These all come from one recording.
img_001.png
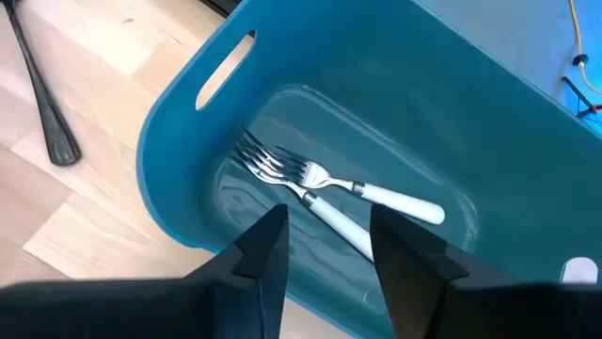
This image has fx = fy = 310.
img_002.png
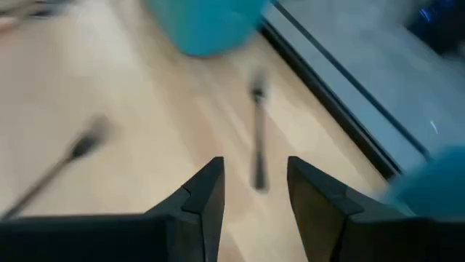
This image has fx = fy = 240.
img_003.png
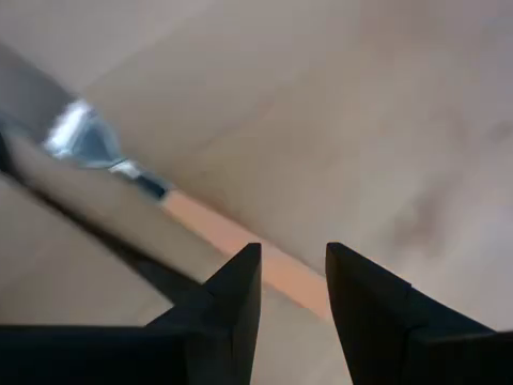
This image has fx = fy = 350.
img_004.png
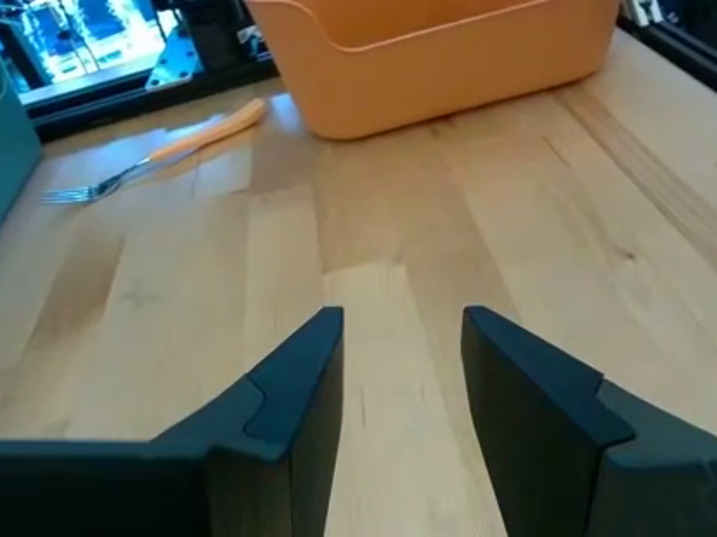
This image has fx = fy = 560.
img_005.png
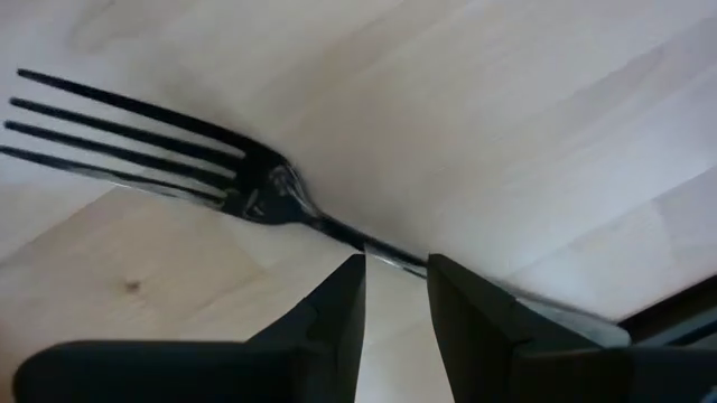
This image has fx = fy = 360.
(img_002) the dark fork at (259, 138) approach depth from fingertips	9 inches
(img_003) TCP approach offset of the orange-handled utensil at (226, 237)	2 inches
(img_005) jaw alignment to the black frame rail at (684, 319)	4 inches to the right and 1 inch down
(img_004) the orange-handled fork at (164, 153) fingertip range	16 inches
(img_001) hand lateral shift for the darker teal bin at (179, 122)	3 inches to the left
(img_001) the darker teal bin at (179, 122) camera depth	6 inches
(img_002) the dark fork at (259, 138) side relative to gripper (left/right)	right
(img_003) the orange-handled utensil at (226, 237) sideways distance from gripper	1 inch to the left
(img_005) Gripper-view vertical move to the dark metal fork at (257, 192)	up
